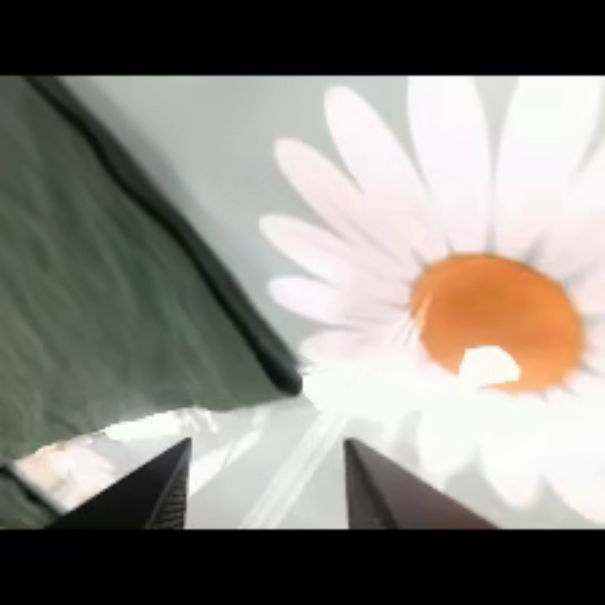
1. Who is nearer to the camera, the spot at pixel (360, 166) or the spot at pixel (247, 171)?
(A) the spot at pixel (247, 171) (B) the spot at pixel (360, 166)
B
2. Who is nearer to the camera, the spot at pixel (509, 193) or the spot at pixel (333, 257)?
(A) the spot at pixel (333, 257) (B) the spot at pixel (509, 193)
B
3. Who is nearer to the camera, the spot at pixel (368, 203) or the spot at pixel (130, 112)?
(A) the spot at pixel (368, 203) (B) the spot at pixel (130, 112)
A
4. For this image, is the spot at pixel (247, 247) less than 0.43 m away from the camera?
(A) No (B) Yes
B
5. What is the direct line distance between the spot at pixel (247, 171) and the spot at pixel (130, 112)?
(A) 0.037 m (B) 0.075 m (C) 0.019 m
A
